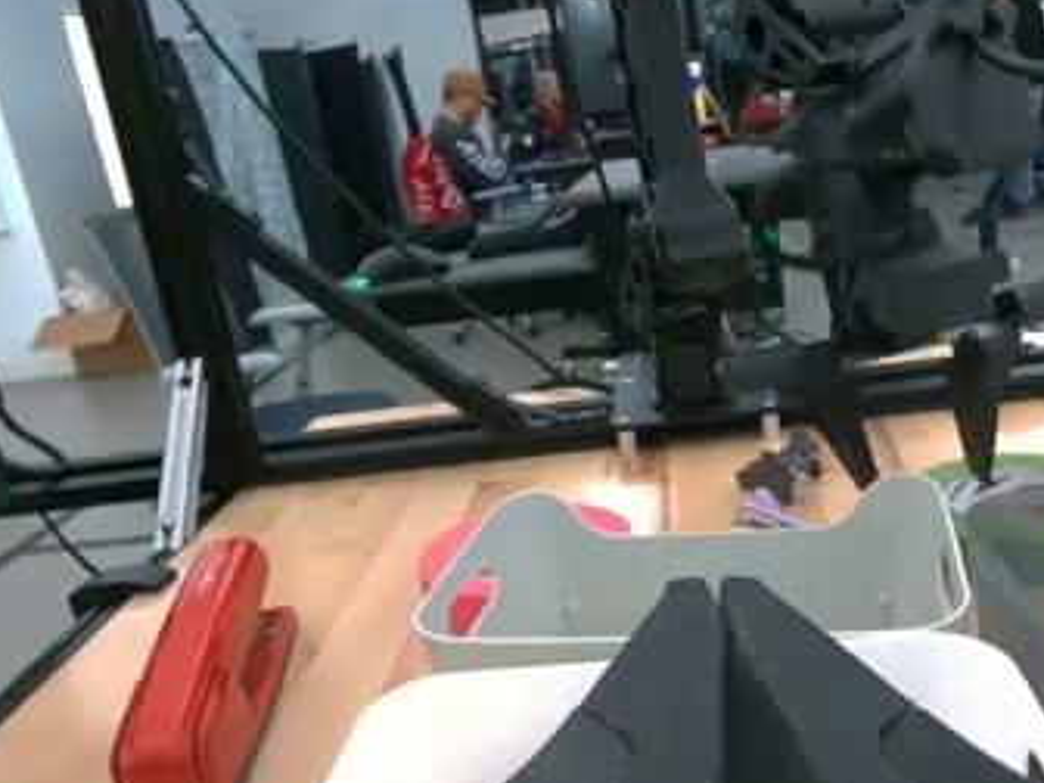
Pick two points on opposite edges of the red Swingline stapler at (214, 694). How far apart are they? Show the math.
Physical span: about 5.4 cm
Endpoints: (148, 669), (264, 714)
Span in pixels = sqrt((264 - 148)^2 + (714 - 669)^2) = 124 px
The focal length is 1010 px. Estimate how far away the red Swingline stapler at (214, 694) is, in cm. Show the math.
Depth = focal length * physical span / span in pixels = 1010 * 5.4 / 124 = 44.0 cm
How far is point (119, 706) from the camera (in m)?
0.50
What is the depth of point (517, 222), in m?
1.42
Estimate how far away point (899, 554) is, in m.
0.43
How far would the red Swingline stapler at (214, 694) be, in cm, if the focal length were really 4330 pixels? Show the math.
Depth = focal length * physical span / span in pixels = 4330 * 5.4 / 124 = 188.6 cm
